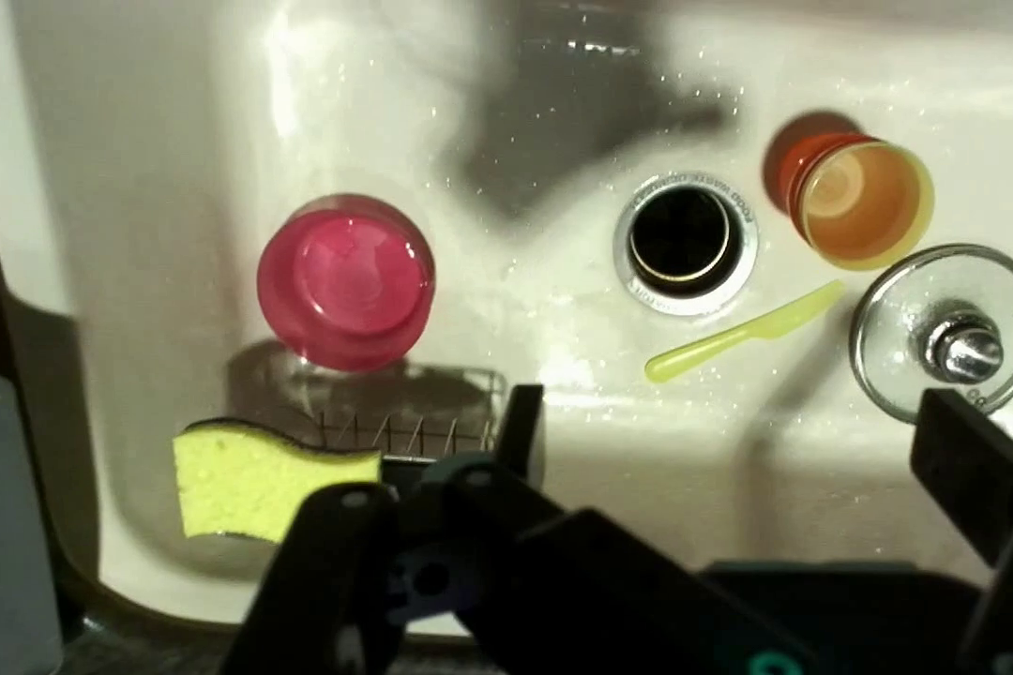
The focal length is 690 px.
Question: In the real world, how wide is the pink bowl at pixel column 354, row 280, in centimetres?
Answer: 12.2

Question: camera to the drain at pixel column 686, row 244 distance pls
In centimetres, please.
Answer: 54.8

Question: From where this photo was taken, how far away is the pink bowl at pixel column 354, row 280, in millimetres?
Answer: 529

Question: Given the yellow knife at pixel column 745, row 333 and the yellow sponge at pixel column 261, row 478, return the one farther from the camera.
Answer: yellow knife

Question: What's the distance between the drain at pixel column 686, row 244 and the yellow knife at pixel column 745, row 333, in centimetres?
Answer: 8.8

